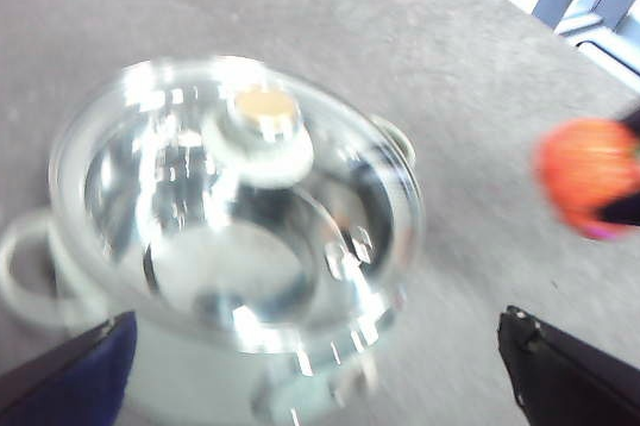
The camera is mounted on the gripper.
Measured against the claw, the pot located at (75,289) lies left.
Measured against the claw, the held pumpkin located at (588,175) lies right.
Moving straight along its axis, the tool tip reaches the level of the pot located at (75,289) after 0.149 m.
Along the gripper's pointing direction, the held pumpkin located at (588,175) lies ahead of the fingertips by 0.166 m.
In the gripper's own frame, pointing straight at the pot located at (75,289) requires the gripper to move down.
